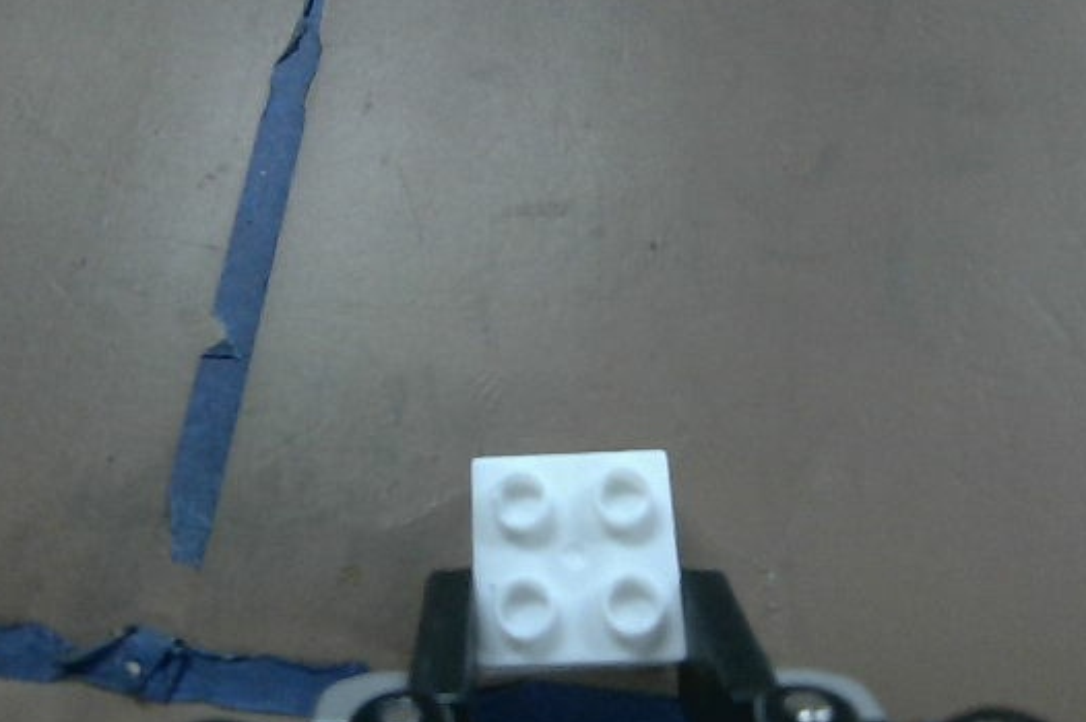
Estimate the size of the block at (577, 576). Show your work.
Real size ≈ 3.1 cm
Endpoints: (572, 455), (581, 665)
Apparent size = sqrt((581 - 572)^2 + (665 - 455)^2) = 210 px
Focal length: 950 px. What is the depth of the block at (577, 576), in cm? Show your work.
Distance from the camera = focal length * real size / apparent size = 950 * 3.1 / 210 = 14.0 cm
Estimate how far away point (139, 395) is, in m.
0.185
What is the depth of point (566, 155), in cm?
20.0
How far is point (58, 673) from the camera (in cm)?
16.5
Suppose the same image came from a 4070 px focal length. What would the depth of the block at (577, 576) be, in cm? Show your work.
Distance from the camera = focal length * real size / apparent size = 4070 * 3.1 / 210 = 60.1 cm
